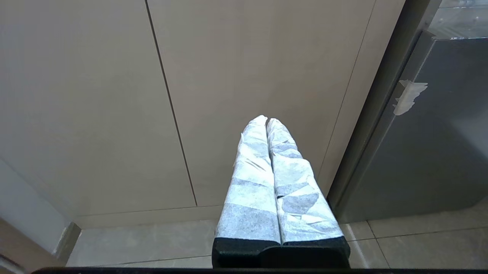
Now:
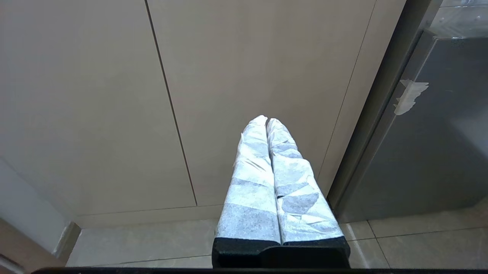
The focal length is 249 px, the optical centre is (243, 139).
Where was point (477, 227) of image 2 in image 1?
[477, 227]
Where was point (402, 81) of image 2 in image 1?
[401, 82]
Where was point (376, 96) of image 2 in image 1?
[375, 96]
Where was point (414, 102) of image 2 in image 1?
[413, 103]
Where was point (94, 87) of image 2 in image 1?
[94, 88]
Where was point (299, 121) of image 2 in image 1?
[299, 121]
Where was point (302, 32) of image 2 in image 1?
[301, 33]
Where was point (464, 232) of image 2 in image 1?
[463, 232]
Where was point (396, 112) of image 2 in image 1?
[395, 113]
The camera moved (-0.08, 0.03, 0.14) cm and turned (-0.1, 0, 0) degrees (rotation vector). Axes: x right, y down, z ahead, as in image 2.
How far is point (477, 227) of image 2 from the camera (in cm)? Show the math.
Same point in image 1: (477, 227)
Lens distortion: small
With the camera's turn undone = (477, 227) rotated by (0.1, 0, 0) degrees = (477, 227)
Disparity in x = 477 − 477 = 0 px, too small to triangulate
Estimated depth ≈ 102.6 cm
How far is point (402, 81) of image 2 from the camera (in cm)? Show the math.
Same point in image 1: (401, 82)
Lens distortion: small
With the camera's turn undone = (401, 82) rotated by (0.1, 0, 0) degrees = (401, 82)
Disparity in x = 401 − 402 = -1 px, too small to triangulate
Estimated depth ≈ 59.7 cm
